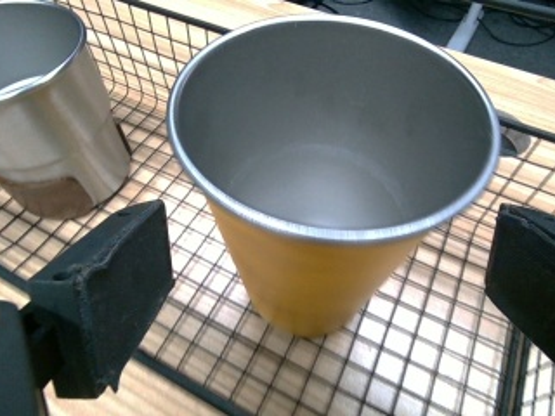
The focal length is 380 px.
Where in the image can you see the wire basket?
(450, 347)

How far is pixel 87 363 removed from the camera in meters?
0.063

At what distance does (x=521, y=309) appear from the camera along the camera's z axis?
75mm

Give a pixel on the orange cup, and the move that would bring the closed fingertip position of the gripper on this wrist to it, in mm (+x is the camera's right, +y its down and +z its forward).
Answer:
(319,174), offset (3, -21, 45)

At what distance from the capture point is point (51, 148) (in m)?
0.176

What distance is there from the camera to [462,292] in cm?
18.7

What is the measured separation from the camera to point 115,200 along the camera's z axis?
224 millimetres

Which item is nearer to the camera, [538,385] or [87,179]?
[538,385]

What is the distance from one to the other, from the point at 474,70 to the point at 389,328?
0.231 metres

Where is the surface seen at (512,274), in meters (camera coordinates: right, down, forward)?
(0.050, 0.014, 0.077)

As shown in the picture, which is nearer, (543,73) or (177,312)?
(177,312)

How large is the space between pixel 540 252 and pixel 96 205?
0.217m

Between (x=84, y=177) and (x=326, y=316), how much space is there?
0.476 feet

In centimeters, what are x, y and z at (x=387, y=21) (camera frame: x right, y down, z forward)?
(45.1, -76.3, 151.3)

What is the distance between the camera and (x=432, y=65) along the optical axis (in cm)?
11.5

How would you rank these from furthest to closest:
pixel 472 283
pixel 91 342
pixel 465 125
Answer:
pixel 472 283 → pixel 465 125 → pixel 91 342

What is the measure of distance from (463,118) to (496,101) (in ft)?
0.676

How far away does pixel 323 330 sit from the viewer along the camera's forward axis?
0.162 metres

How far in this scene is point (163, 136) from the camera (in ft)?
0.831
